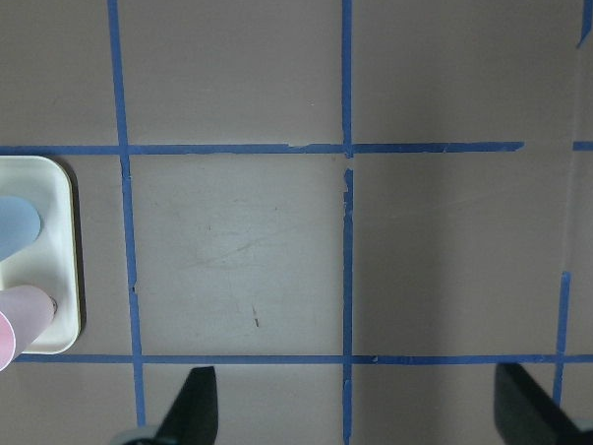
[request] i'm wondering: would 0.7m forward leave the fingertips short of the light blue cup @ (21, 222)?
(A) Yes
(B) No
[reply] (B) No
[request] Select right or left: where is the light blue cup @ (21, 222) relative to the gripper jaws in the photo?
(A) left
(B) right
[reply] (A) left
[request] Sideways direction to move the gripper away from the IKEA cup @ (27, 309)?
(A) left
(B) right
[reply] (B) right
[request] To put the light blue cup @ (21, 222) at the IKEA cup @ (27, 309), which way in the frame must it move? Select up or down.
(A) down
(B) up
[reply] (A) down
